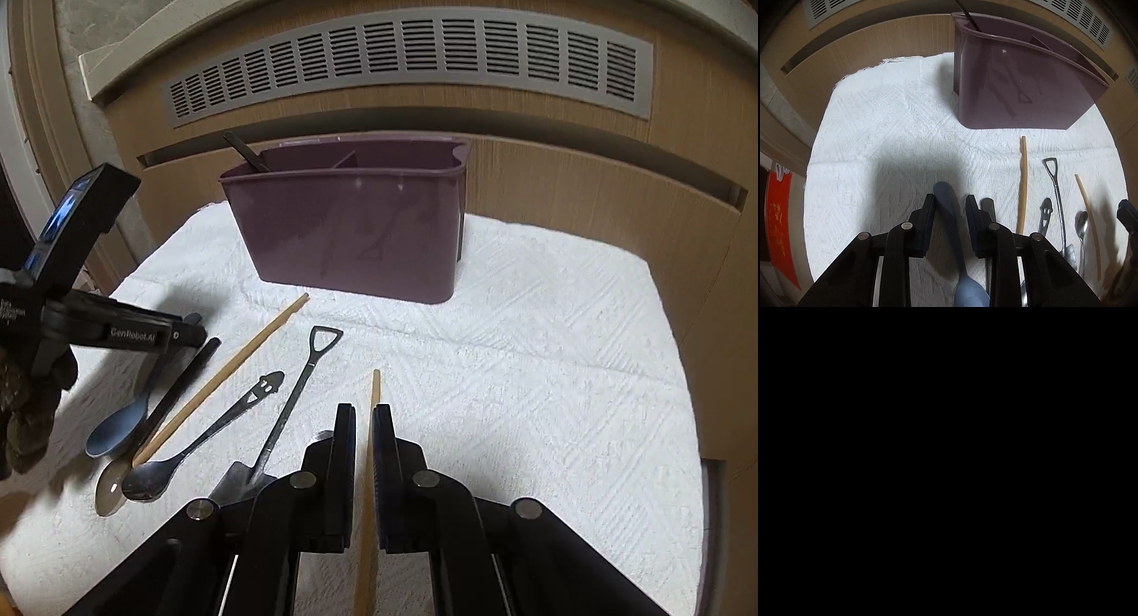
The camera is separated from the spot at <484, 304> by 0.25 m.
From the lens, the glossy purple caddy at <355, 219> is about 0.22 m away.
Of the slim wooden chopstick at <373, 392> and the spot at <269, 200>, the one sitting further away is the spot at <269, 200>.
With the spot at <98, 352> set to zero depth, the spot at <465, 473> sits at -0.09 m.
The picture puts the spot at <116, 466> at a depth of 0.16 m.
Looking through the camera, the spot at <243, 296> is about 0.28 m away.
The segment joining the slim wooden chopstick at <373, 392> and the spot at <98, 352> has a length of 0.28 m.
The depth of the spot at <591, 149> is 0.25 m.
